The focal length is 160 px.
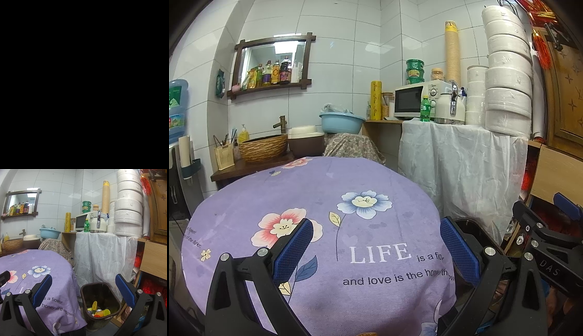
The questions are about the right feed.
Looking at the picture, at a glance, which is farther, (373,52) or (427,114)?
(373,52)

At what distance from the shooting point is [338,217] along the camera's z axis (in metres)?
0.34

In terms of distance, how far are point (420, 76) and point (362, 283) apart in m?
1.25

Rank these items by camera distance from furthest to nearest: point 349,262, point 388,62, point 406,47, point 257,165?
point 388,62 → point 406,47 → point 257,165 → point 349,262

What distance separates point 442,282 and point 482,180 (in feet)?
1.60

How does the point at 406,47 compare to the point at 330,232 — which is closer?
the point at 330,232

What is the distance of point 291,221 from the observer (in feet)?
1.00

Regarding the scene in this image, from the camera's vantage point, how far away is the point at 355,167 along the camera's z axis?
2.039ft

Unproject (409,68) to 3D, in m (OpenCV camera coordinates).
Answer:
(0.253, -0.807, 1.006)

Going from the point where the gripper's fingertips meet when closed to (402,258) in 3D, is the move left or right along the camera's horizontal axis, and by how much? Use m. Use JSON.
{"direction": "right", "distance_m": 0.042}

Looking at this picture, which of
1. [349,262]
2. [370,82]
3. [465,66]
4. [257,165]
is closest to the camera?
[349,262]

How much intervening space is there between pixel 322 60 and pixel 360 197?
4.391 feet

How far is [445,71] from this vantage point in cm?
100.8

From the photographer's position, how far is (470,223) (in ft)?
1.81

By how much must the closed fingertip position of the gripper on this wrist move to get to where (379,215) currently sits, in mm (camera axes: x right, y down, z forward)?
(6, 59, 224)

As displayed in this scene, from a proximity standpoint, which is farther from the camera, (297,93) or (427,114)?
(297,93)

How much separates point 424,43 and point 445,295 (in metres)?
1.73

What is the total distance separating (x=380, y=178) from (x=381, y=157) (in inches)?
29.60

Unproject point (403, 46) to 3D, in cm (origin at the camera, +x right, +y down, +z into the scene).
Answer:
(23.3, -111.2, 105.2)

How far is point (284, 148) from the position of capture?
91.1 centimetres

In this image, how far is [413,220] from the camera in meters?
0.34

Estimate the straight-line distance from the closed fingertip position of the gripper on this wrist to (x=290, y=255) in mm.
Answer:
77

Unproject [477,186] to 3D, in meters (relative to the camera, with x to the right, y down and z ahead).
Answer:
(0.404, 0.052, 0.545)

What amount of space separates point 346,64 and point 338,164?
1138mm

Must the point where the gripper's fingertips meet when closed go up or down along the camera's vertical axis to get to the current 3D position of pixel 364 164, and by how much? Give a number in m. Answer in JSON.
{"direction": "up", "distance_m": 0.071}

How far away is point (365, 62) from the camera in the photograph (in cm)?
129.1

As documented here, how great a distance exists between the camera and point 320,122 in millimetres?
1280
